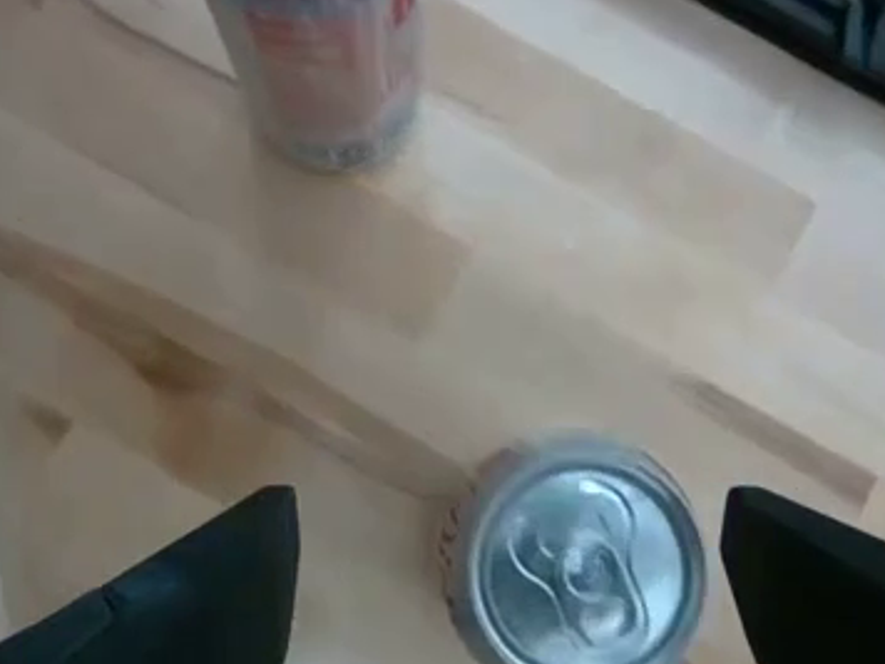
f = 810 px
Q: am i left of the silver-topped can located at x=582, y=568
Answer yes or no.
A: Yes
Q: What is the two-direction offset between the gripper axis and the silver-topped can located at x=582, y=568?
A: Right by 1.7 centimeters, then down by 4.4 centimeters
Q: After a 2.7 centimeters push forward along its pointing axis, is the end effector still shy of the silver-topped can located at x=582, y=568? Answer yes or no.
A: Yes
